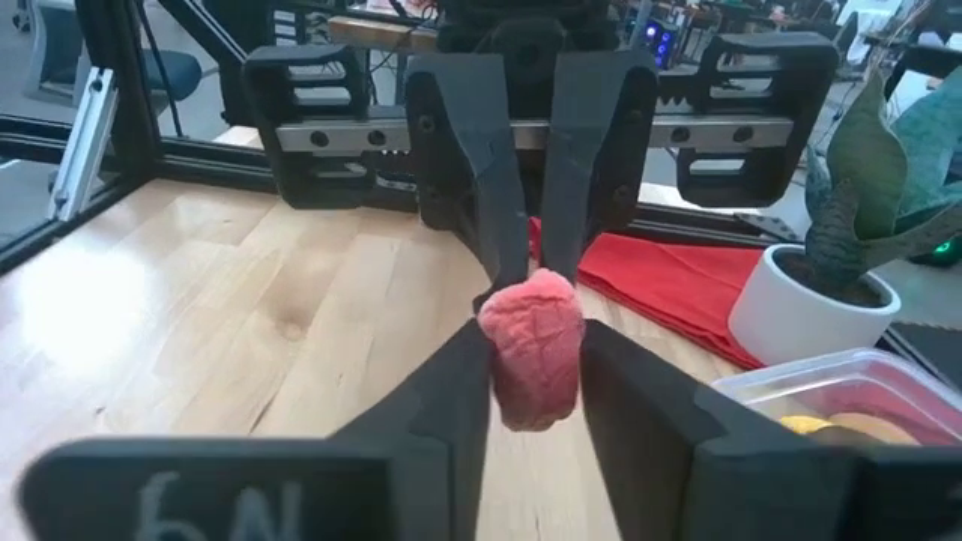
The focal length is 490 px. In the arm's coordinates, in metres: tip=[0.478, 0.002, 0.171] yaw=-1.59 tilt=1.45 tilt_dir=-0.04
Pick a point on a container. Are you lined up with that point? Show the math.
Container: pixel (863, 382)
Where the gripper would land if lowered vertically: (526, 347)
Error right in the image ~ 0.259 m
Error up in the image ~ 0.156 m, ignoring height (the point only appears below the landing spot because of the viewpoint)
Image right, in the arm's axes = (cos(yaw), sin(yaw)) = (cos(-1.59), sin(-1.59)) = (-0.019, -1.000)
Image up, in the arm's axes = (-sin(yaw), cos(yaw)) = (1.000, -0.019)
Move = error right * image right + error up * image up = 0.259 * (-0.019, -1.000) + 0.156 * (1.000, -0.019) = (0.151, -0.262) m
Target = tip + move = (0.478, 0.002) + (0.151, -0.262) = (0.629, -0.260) m
Length of the move = sqrt(0.151**2 + (-0.262)**2) = 0.302 m
Lined up (within 0.02 m)? 0.302 >= 0.02, so no
